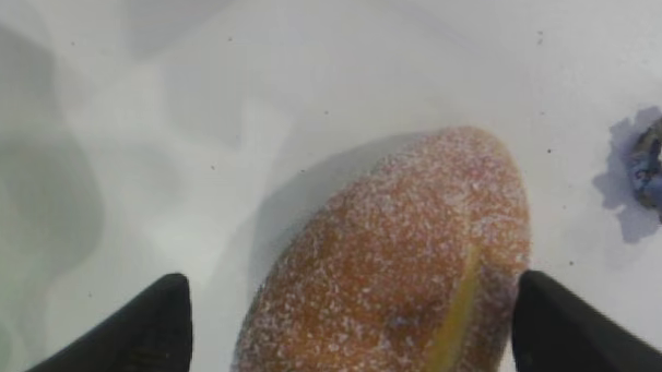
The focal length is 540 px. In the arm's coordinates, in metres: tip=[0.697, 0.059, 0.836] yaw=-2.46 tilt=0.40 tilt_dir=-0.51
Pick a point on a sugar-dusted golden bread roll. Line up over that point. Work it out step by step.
Sugar-dusted golden bread roll: pixel (374, 336)
Spot straight below the gripper: (351, 309)
Error right in the image ≈ 0.005 m
Error up in the image ≈ -0.007 m
Image right, in the arm's axes = (cos(yaw), sin(yaw)) = (cos(-2.46), sin(-2.46)) = (-0.777, -0.630)
Image up, in the arm's axes = (-sin(yaw), cos(yaw)) = (0.630, -0.777)
Move = error right × image right + error up × image up = 0.005 × (-0.777, -0.630) + (-0.007) × (0.630, -0.777) = (-0.008, 0.002) m
Goal = tip + move = (0.697, 0.059) + (-0.008, 0.002) = (0.689, 0.061) m
Length of the move = √((-0.008)² + 0.002²) = 0.008 m
Lined up before moving (within 0.02 m)? 0.008 < 0.02, so yes
